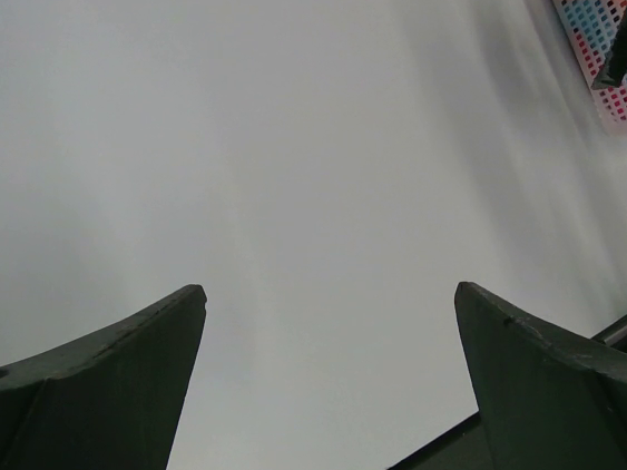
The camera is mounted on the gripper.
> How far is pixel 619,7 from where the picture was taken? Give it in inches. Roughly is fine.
Close to 21 in.
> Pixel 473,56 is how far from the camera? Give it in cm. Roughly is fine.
50 cm.
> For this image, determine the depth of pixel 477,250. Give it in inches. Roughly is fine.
Around 17 in.
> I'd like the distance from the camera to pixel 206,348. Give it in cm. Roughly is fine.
Maybe 31 cm.
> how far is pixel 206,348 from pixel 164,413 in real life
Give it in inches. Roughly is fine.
About 8 in, straight-line.
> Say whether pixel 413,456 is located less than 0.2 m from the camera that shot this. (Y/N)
N
